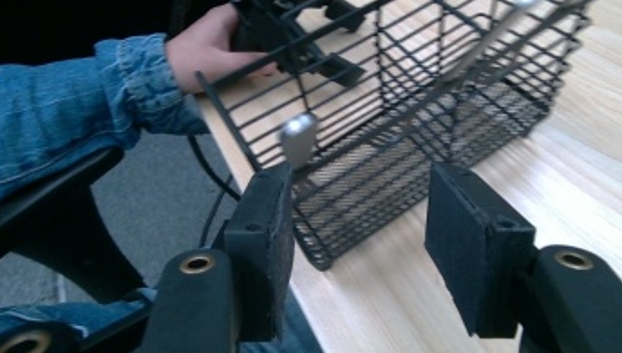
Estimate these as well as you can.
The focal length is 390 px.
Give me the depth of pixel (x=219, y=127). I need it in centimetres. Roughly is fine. about 38 centimetres
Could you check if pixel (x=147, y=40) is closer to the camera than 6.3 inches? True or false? false
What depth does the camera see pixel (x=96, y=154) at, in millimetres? about 372 millimetres
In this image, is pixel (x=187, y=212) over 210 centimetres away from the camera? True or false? false
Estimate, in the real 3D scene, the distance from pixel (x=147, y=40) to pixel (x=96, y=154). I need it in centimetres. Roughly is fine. about 12 centimetres
